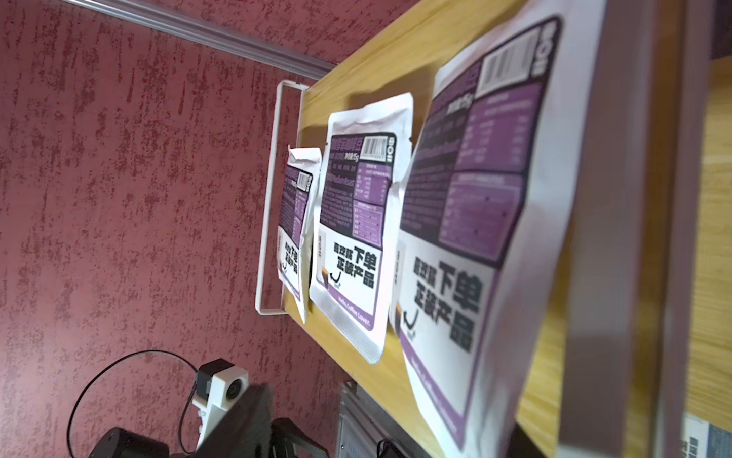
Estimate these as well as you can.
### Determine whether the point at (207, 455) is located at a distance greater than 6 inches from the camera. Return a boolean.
False

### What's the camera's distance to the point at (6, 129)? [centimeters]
55.2 centimeters

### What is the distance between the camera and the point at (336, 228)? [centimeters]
20.7 centimeters

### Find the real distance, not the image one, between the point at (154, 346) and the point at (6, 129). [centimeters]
43.8 centimeters

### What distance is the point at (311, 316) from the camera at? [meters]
0.267 meters

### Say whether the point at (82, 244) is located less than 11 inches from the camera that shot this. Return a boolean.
False

